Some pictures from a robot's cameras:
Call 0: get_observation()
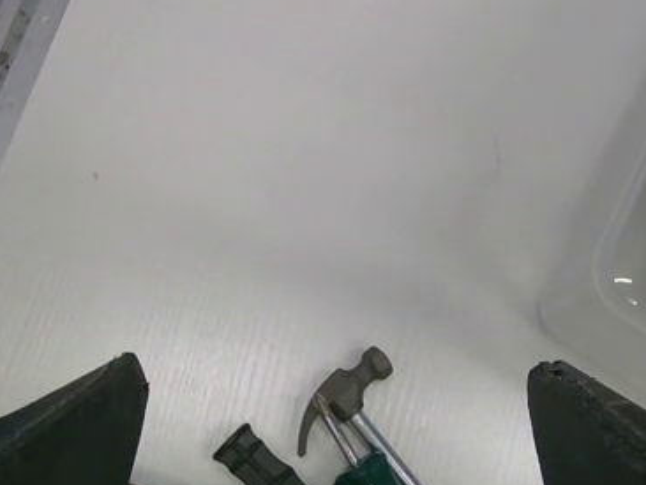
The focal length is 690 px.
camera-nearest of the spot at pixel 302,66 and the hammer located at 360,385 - The hammer located at 360,385
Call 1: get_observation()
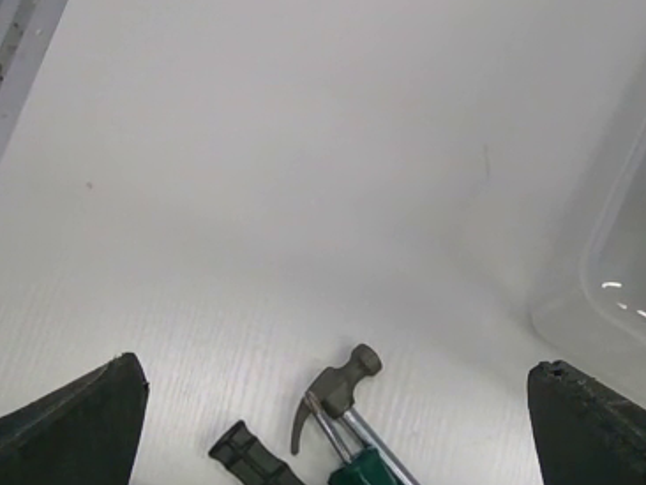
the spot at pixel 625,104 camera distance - 17.1 inches
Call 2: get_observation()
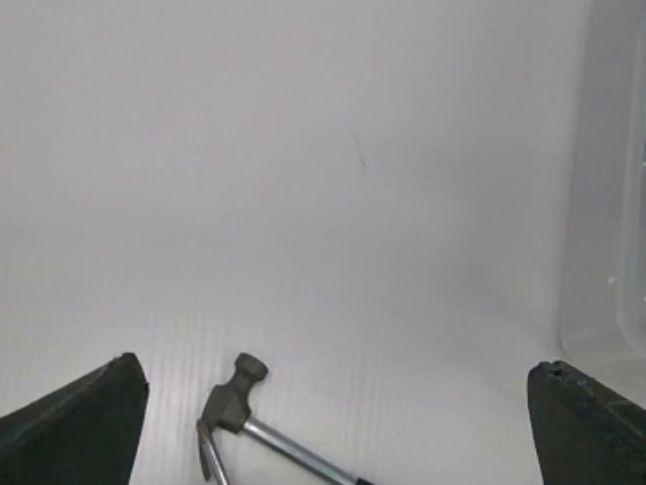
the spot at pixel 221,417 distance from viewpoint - 13.7 inches
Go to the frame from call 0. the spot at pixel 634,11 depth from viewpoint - 17.6 inches
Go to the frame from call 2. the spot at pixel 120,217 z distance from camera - 15.3 inches
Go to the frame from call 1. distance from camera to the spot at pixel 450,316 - 14.9 inches
